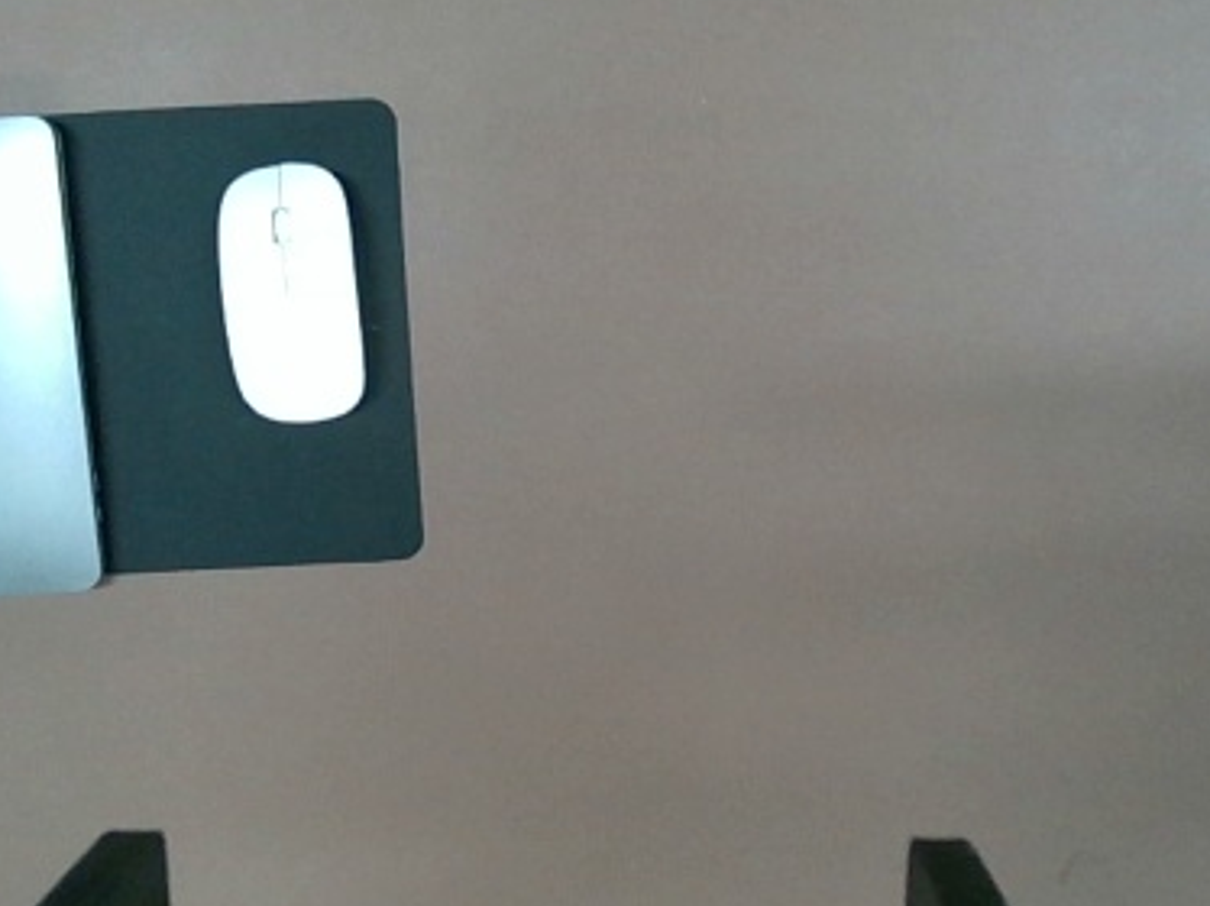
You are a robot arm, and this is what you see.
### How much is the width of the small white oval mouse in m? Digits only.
0.057

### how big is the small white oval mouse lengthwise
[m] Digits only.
0.112

